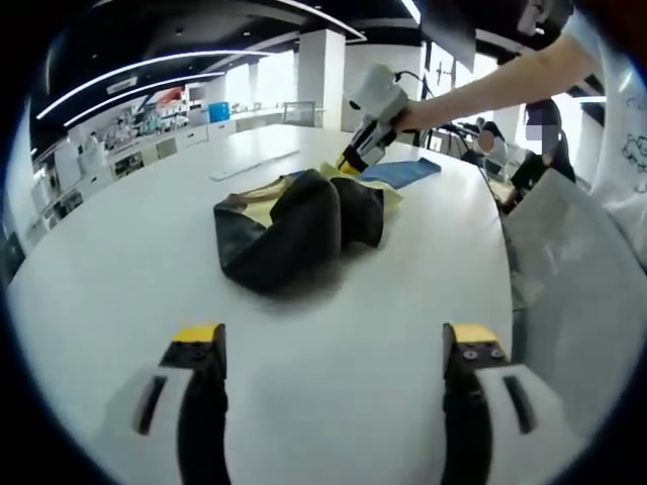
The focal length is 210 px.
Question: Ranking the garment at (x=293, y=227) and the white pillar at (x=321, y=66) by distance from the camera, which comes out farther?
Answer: My answer is the white pillar.

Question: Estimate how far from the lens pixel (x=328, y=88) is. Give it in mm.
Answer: The depth is 3721 millimeters.

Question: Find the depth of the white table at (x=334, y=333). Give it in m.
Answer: Looks like 0.167 meters.

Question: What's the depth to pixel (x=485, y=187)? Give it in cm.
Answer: Its depth is about 50.1 centimeters.

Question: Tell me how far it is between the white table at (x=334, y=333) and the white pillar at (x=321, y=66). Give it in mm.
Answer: Approximately 4823 millimeters.

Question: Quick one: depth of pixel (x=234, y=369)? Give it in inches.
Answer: Close to 5.2 inches.

